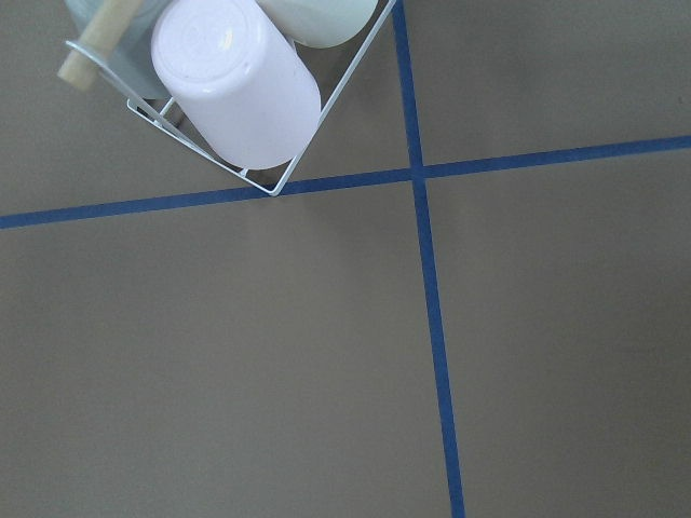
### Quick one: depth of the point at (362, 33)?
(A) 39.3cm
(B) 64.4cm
A

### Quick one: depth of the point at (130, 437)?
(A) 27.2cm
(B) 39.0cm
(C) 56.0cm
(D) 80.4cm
B

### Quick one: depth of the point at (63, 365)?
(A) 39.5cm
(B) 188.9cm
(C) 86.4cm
A

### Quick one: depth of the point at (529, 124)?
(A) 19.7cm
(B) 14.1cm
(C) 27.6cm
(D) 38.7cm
D

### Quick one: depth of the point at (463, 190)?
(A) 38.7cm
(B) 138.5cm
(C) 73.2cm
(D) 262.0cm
A

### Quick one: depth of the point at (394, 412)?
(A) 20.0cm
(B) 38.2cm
B

